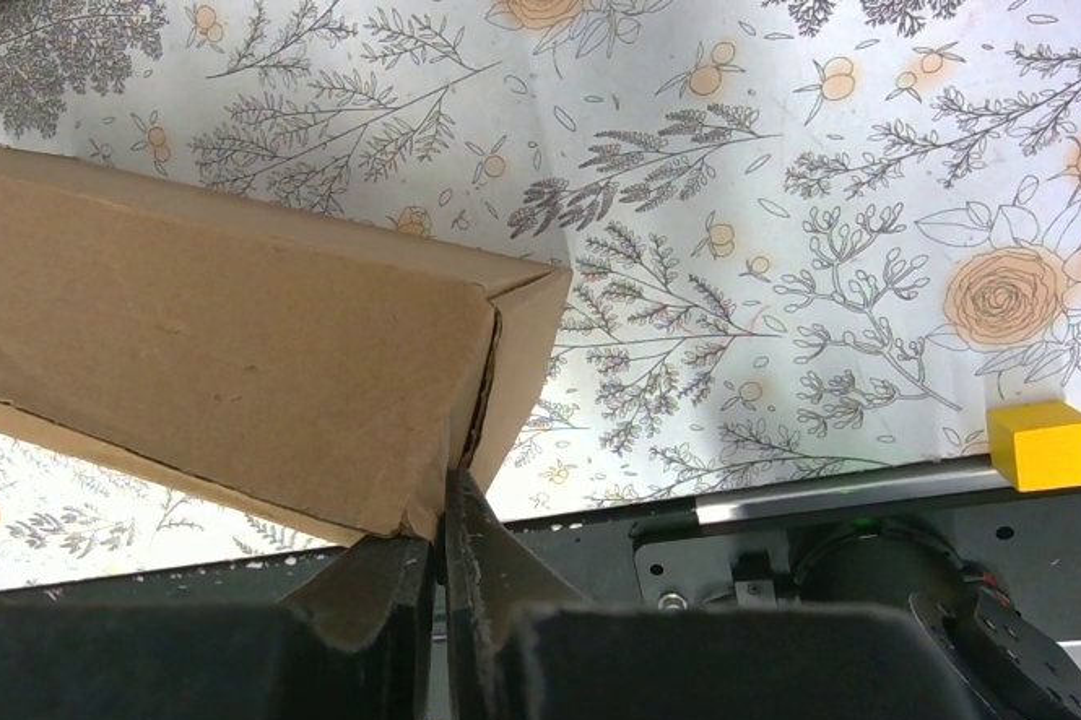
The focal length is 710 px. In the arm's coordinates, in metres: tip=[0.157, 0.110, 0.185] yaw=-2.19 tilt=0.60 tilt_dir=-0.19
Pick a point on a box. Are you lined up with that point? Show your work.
Box: pixel (262, 353)
Where the gripper would land if lowered vertically: (552, 312)
Error right in the picture ≈ -0.033 m
Error up in the picture ≈ 0.029 m, ignoring height (the point only appears below the landing spot because of the viewpoint)
Picture right, in the arm's axes = (cos(yaw), sin(yaw)) = (cos(-2.19), sin(-2.19)) = (-0.580, -0.814)
Picture up, in the arm's axes = (-sin(yaw), cos(yaw)) = (0.814, -0.580)
Move = error right · picture right + error up · picture up = -0.033 · (-0.580, -0.814) + 0.029 · (0.814, -0.580) = (0.043, 0.010) m
Target = tip + move = (0.157, 0.110) + (0.043, 0.010) = (0.200, 0.120) m
Distance to move = √(0.043² + 0.010²) = 0.044 m
Lined up (within 0.02 m)? 0.044 ≥ 0.02, so no
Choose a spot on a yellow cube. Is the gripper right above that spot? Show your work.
Yellow cube: pixel (1042, 434)
Where the gripper would land if lowered vertically: (552, 312)
Error right in the picture ≈ 0.186 m
Error up in the picture ≈ -0.033 m
Picture right, in the arm's axes = (cos(yaw), sin(yaw)) = (cos(-2.19), sin(-2.19)) = (-0.580, -0.814)
Picture up, in the arm's axes = (-sin(yaw), cos(yaw)) = (0.814, -0.580)
Move = error right · picture right + error up · picture up = 0.186 · (-0.580, -0.814) + (-0.033) · (0.814, -0.580) = (-0.135, -0.132) m
Target = tip + move = (0.157, 0.110) + (-0.135, -0.132) = (0.022, -0.022) m
Distance to move = √((-0.135)² + (-0.132)²) = 0.189 m
Lined up (within 0.02 m)? 0.189 ≥ 0.02, so no
